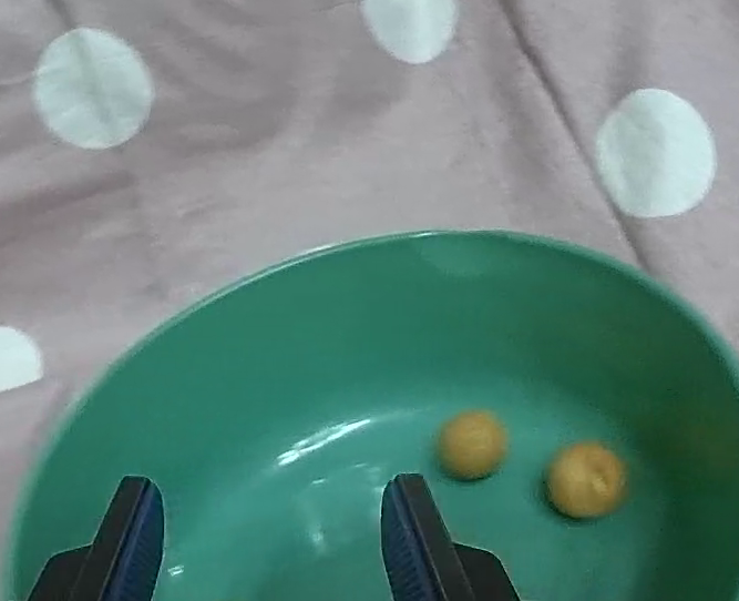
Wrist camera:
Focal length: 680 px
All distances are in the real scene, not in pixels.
### Distance of the point at column 232, row 140 relative to the point at column 113, row 113?
7.1 cm

### Distance of the point at column 182, row 46 relative to the point at column 721, row 537?
34.7 cm

### Distance of the point at column 426, row 128 relative to the point at column 519, row 247?
18.6 cm

### How far back from the lens is the point at column 232, row 140?
38.3 cm

### Of the point at column 113, row 113 and the point at column 721, row 537, which sits deeper in the scene?
The point at column 113, row 113

### What's nearer the camera in this picture, the point at column 182, row 46 or the point at column 519, row 247?
The point at column 519, row 247

### How far back from the lens is the point at column 426, row 128?
39.6 cm

